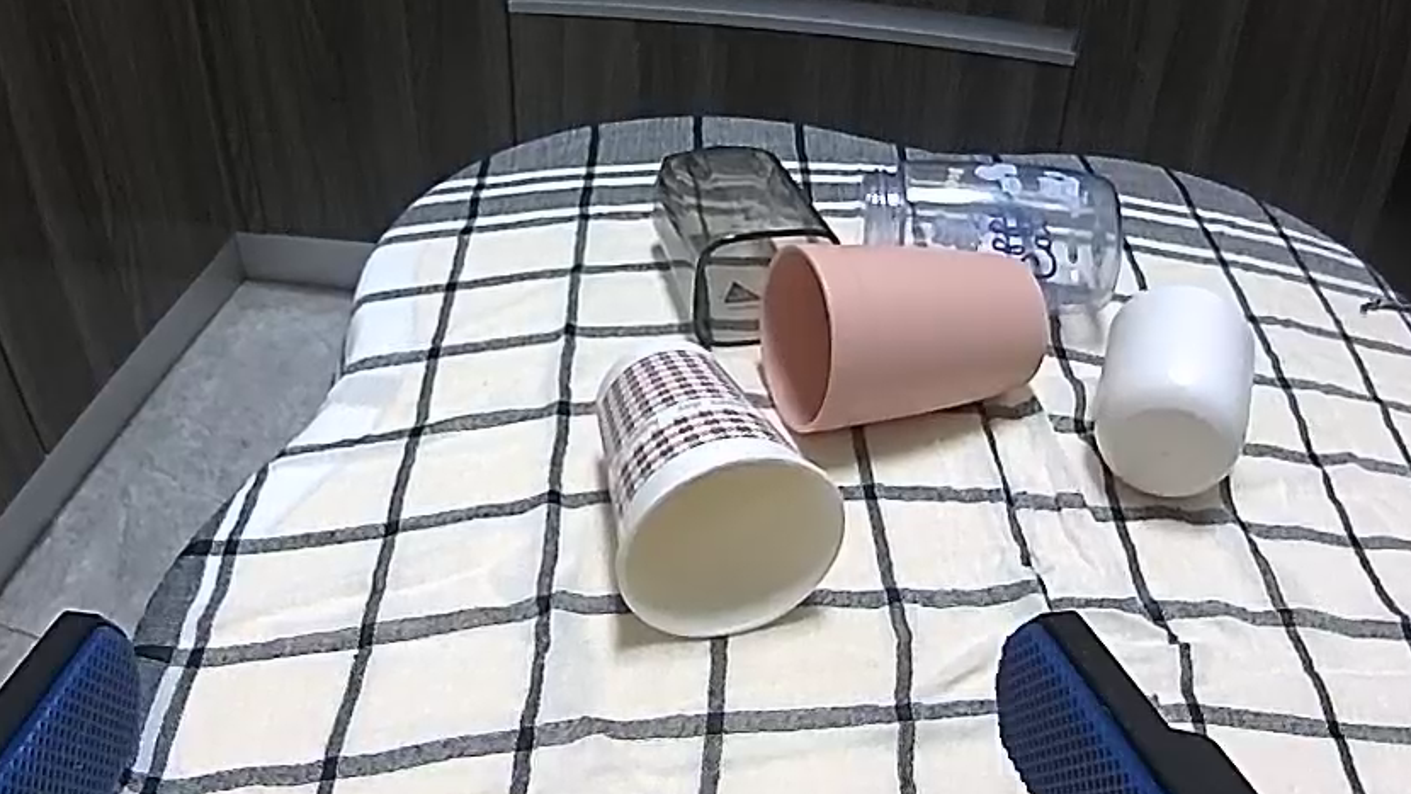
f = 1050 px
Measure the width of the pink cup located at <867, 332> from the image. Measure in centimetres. ~6.5 centimetres
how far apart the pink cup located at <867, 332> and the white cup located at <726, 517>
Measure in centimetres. ~10.4 centimetres
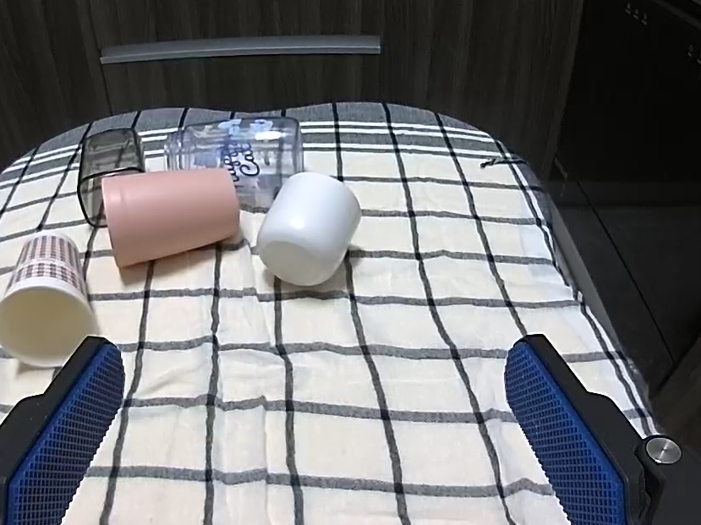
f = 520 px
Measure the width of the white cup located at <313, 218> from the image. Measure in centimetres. ~6.1 centimetres
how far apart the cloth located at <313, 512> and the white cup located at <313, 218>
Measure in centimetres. ~19.6 centimetres
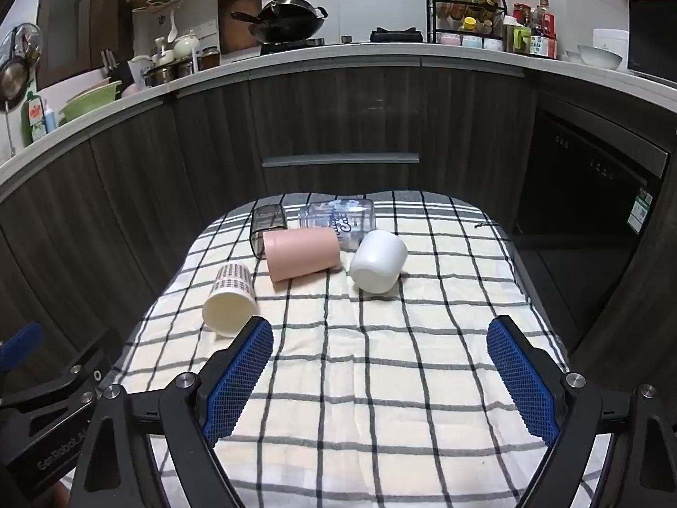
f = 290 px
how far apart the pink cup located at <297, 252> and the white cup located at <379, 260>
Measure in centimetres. ~11.4 centimetres
